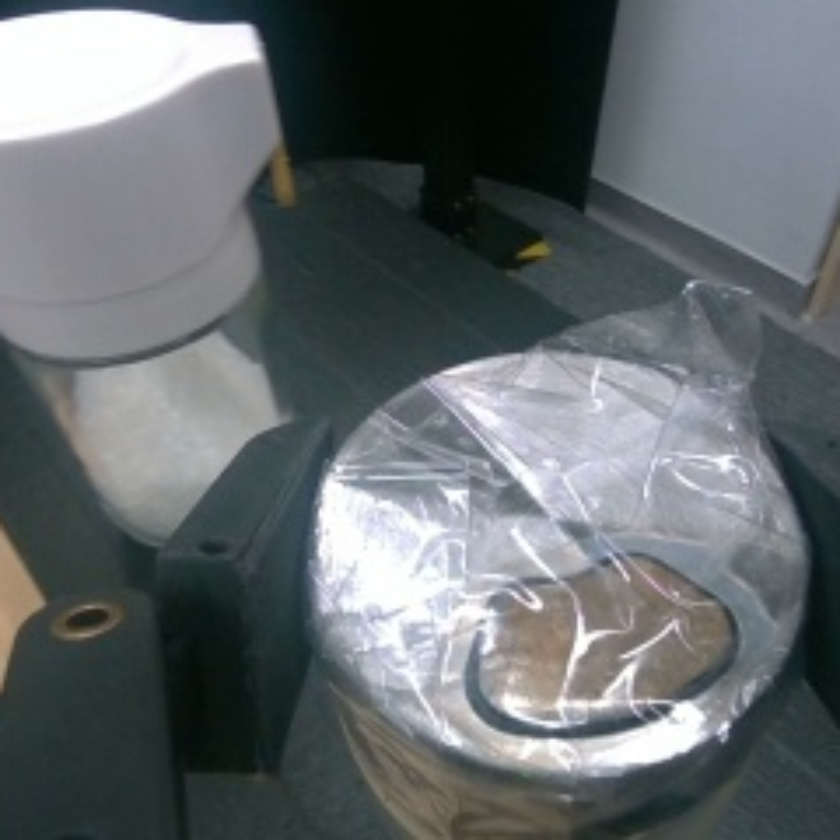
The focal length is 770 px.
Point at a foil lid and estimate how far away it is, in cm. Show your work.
Pixel: (561, 551)
Endpoints: (316, 645), (781, 490)
Apparent size = sqrt((781 - 316)^2 + (645 - 490)^2) = 490 px
Real size ≈ 5.6 cm
Distance from the camera = focal length * real size / apparent size = 770 * 5.6 / 490 = 8.8 cm
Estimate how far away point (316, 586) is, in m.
0.085
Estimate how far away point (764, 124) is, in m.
1.556
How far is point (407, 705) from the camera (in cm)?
7.6
